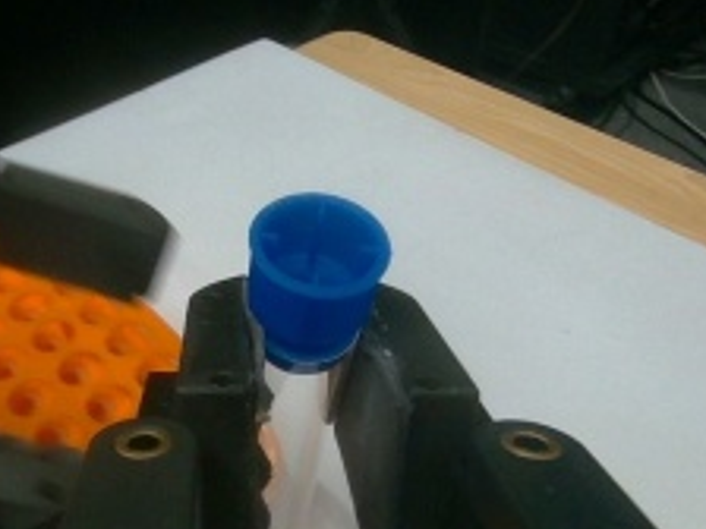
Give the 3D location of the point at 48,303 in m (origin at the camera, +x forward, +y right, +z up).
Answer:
(0.277, -0.130, -0.017)

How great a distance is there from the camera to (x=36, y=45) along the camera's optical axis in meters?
1.07

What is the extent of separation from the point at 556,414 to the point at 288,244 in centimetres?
26.8

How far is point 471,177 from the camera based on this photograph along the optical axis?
44.6 cm

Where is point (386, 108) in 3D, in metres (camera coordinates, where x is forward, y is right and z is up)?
(0.505, 0.021, 0.110)

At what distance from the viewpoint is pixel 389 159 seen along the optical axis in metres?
0.46

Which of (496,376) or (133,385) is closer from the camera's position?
(133,385)

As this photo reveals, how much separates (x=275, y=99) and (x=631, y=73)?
1.48 metres

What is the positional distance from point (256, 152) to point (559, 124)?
225mm

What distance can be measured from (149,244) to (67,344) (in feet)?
0.46

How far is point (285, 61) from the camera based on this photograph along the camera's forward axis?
0.56 meters

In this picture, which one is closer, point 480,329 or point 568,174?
point 480,329

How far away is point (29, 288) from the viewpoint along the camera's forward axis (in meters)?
0.28

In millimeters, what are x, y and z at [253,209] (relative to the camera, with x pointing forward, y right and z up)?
(413, -61, 33)

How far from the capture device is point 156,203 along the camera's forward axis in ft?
1.35

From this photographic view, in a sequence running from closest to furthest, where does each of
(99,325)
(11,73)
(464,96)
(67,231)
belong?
(67,231) < (99,325) < (464,96) < (11,73)

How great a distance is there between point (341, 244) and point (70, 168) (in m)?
0.41

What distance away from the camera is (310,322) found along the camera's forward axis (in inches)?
2.75

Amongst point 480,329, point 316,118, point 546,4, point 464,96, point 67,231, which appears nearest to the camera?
point 67,231

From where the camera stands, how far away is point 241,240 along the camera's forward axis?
0.39 m

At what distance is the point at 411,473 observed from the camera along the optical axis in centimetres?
7.4

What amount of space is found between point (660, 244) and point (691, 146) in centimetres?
141.2

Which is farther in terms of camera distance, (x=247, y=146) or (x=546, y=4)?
(x=546, y=4)
